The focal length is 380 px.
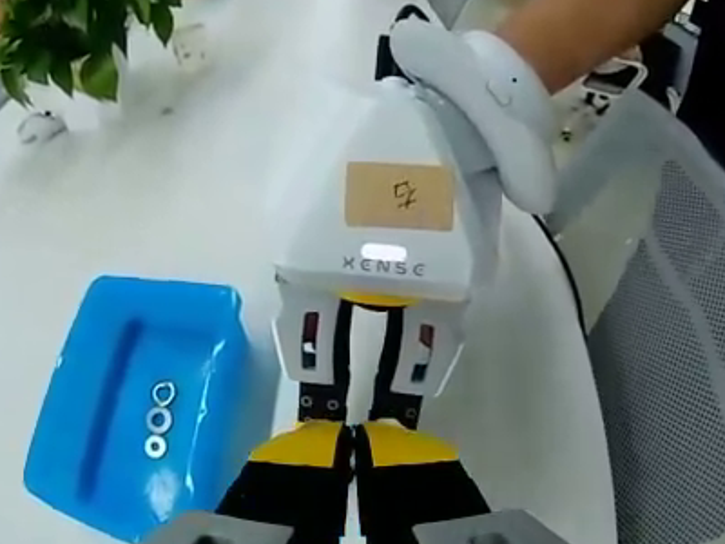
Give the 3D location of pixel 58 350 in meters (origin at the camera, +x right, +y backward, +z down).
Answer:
(-0.256, -0.245, 0.071)

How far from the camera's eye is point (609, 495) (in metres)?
0.19

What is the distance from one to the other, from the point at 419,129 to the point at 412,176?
1.2 cm

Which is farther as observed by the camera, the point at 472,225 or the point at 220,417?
the point at 220,417

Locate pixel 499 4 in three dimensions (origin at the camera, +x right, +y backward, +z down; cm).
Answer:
(162.9, -344.8, -306.9)

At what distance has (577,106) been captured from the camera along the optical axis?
1865 mm

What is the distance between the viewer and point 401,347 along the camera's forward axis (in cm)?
16.0

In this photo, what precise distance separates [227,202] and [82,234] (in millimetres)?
170

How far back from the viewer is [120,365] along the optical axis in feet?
0.79

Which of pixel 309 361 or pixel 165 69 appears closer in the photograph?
pixel 309 361

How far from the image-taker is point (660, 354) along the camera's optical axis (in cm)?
23.5

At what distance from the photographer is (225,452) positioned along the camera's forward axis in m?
0.21

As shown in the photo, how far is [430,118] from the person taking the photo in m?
0.09

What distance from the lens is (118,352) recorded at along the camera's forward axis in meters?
0.24

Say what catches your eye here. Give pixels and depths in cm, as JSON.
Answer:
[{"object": "tan sticker", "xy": [399, 193], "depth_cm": 8.8}]

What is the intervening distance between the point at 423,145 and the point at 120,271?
1.046 feet

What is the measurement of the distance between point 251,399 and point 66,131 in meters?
0.58

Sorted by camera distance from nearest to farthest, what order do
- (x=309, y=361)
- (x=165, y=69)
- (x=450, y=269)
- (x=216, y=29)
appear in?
1. (x=450, y=269)
2. (x=309, y=361)
3. (x=165, y=69)
4. (x=216, y=29)
